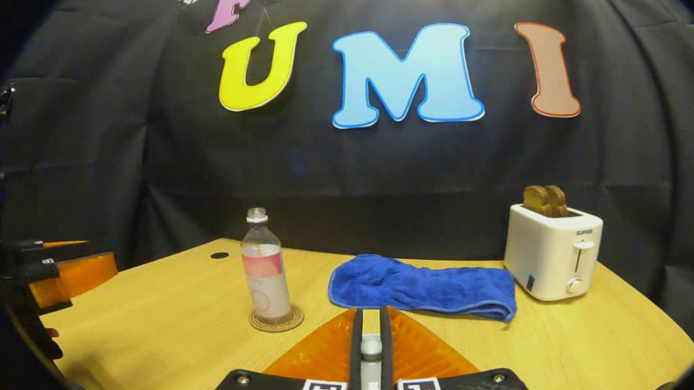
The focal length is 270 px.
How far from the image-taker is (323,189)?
2.144 ft

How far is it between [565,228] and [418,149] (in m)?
0.364

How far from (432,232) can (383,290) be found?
21.8cm

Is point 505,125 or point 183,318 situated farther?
point 505,125

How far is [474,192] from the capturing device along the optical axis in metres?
0.532

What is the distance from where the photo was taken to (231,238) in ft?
2.603

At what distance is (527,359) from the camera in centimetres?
19.8

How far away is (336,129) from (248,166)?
294 mm

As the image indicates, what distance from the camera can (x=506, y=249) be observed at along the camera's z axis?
49.0 centimetres

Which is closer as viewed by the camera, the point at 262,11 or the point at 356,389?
the point at 356,389

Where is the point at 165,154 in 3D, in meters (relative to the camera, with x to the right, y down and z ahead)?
(-0.679, -0.172, 0.791)

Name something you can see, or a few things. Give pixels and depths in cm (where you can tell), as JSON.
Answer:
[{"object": "bottle", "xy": [264, 275], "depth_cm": 33.5}, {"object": "wooden table", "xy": [581, 364]}, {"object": "white toaster", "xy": [552, 253], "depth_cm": 30.0}, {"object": "blue towel", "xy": [421, 288], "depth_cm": 40.9}]

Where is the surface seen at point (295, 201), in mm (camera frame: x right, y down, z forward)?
(-136, 21, 688)

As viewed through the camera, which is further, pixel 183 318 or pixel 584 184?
pixel 584 184

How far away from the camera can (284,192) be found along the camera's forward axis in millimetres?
694

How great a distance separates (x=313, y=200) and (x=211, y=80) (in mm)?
607

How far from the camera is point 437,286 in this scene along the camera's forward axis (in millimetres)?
404

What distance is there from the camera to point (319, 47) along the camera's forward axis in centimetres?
61.8
